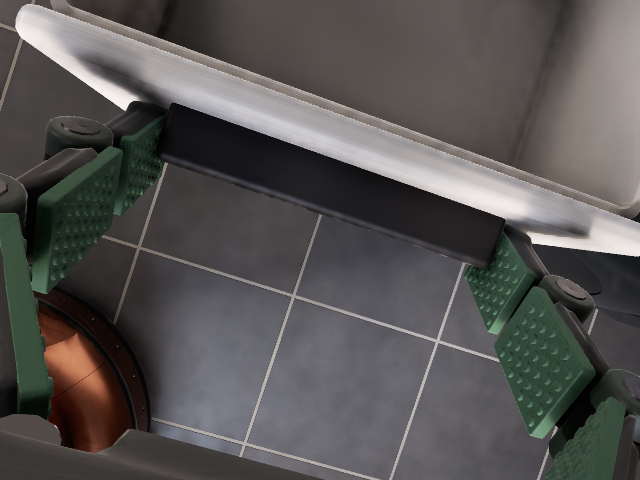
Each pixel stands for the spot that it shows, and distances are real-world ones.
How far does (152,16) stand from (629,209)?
19.5 cm

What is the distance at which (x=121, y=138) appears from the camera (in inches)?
5.40

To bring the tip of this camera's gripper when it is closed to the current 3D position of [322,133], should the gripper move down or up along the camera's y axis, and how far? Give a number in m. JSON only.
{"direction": "up", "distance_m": 0.020}

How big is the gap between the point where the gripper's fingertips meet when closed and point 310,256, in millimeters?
807

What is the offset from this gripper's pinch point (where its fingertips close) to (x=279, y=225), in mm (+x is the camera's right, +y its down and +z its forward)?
(-79, -18, 796)

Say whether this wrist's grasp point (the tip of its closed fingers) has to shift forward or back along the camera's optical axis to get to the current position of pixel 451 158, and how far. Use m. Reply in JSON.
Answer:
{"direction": "back", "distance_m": 0.024}

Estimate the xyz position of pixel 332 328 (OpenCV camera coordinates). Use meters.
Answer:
(0.024, 0.171, 0.988)

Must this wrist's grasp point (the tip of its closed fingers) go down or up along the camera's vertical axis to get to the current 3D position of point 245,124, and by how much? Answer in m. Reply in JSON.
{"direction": "up", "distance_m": 0.025}

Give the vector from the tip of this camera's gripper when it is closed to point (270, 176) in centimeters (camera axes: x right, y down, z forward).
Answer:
(-1.8, -1.0, -1.0)

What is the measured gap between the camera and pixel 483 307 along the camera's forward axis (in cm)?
16.9

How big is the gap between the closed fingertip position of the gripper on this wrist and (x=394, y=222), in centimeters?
2.2

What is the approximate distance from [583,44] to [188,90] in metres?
0.18

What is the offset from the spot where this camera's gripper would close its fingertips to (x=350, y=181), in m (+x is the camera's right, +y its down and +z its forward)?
(0.007, -0.009, -0.008)

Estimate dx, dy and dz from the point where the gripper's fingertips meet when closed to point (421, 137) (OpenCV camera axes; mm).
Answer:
(28, -21, -18)

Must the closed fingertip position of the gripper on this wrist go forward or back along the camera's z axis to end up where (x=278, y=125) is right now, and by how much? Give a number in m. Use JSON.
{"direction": "back", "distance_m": 0.029}

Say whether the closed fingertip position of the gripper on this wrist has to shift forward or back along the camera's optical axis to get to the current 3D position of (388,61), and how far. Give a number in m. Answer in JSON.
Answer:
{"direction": "forward", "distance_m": 0.070}

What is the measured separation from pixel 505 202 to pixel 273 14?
0.480ft

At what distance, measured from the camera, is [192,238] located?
0.95 metres

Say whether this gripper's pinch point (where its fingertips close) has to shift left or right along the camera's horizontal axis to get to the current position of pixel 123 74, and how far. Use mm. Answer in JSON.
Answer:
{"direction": "left", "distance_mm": 55}

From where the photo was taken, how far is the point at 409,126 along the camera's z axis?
24.3 centimetres
